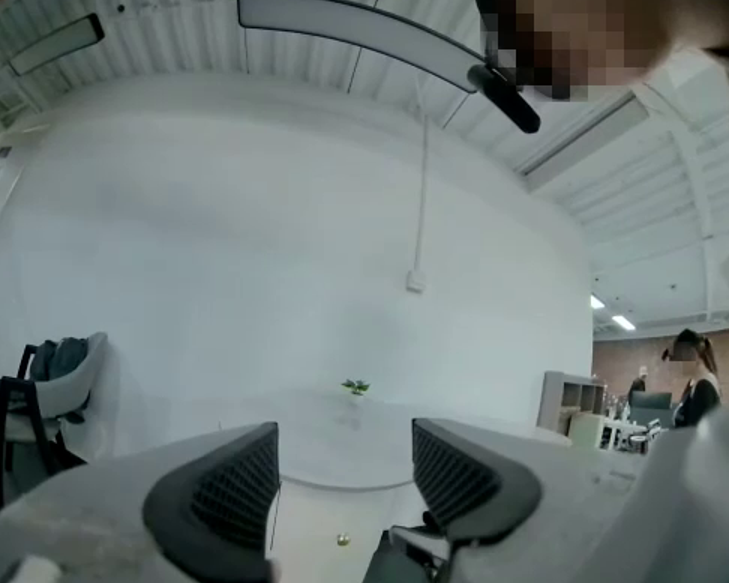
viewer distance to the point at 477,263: 122.9cm
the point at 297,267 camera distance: 92.0cm
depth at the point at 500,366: 114.4cm
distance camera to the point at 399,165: 121.0cm
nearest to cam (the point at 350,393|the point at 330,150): the point at 350,393
